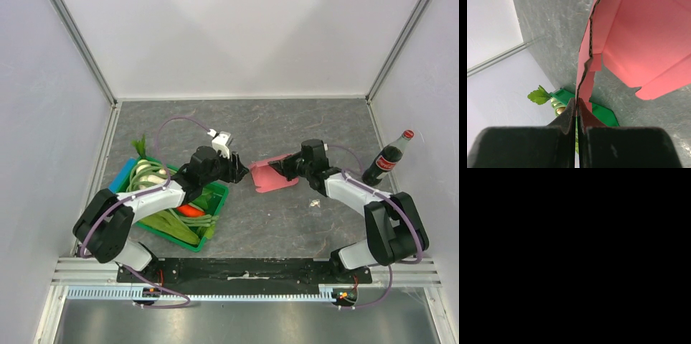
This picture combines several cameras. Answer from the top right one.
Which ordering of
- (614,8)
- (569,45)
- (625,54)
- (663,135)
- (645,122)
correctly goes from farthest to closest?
1. (569,45)
2. (645,122)
3. (625,54)
4. (614,8)
5. (663,135)

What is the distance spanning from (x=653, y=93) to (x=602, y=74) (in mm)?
106

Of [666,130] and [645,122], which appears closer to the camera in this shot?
[666,130]

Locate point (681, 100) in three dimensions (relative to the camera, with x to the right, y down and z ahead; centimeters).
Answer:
(12.3, 1.9, 16.1)

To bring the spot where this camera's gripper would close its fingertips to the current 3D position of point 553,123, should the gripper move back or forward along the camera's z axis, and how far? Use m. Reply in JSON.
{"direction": "back", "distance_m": 0.068}

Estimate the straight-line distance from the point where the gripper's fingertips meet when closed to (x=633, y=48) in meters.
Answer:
0.098

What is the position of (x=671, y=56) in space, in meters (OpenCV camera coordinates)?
(0.096, -0.029, 0.140)

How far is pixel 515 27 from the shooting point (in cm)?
66.6

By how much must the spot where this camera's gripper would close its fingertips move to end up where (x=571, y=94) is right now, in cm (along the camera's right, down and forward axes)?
(-2.3, 1.9, 37.7)

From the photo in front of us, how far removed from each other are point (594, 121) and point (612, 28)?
13.8 centimetres

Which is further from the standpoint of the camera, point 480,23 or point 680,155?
point 480,23

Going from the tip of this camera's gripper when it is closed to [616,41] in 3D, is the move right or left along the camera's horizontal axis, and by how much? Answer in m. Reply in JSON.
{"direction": "right", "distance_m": 0.055}

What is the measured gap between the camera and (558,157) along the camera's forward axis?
0.041 m

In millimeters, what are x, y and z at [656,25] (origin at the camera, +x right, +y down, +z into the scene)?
(77, -58, 133)

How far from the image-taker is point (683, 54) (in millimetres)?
130

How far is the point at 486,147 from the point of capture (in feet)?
0.102

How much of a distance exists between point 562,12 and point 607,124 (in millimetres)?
255

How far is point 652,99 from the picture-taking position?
0.201 metres

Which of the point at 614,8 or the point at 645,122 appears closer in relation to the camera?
the point at 614,8

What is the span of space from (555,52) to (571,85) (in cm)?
12.5

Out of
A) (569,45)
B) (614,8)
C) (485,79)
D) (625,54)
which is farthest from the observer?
(485,79)

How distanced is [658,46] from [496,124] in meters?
0.832

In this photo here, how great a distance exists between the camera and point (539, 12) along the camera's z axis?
0.357 meters

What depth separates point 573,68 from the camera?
14.91 inches

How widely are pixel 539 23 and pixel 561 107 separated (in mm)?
287

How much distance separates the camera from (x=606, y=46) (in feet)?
0.686

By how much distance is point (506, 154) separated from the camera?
3.0 centimetres
